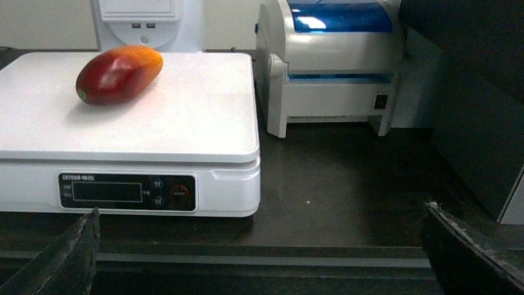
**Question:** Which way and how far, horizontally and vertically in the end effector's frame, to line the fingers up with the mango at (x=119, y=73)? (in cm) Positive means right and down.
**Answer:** (-11.9, 8.4)

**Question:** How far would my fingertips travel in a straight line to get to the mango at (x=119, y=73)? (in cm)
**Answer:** 34.9

